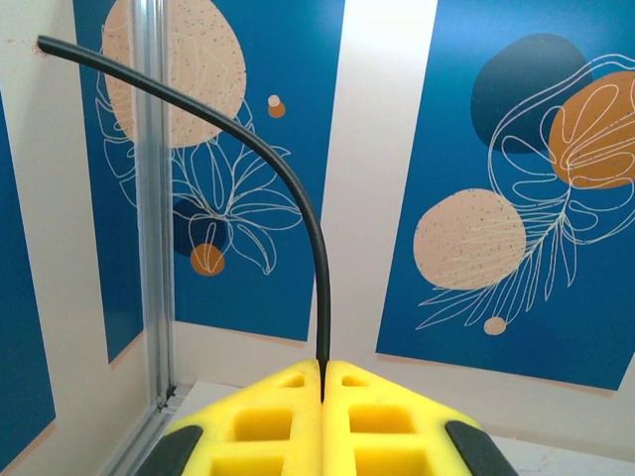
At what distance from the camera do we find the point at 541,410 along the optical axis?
689mm

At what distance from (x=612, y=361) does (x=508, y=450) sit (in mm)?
231

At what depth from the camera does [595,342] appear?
2.089 feet

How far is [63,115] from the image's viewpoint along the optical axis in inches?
16.98

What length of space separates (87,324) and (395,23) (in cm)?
58.6

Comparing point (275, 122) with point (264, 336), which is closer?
point (275, 122)

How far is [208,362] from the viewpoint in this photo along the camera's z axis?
0.744m

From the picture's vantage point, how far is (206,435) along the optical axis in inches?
2.39

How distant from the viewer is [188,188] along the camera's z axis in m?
0.636

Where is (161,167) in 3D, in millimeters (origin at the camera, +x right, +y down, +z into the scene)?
(-247, -111, 613)

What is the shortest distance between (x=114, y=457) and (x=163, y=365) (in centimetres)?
16.2

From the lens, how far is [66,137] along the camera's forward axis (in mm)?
441

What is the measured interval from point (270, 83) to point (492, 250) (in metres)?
0.424

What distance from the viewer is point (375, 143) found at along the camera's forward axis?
0.579 meters

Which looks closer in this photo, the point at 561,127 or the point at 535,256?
the point at 561,127

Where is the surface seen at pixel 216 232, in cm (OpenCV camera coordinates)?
(-17.0, -0.8, 65.5)

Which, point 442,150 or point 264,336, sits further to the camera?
point 264,336

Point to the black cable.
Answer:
(316, 228)
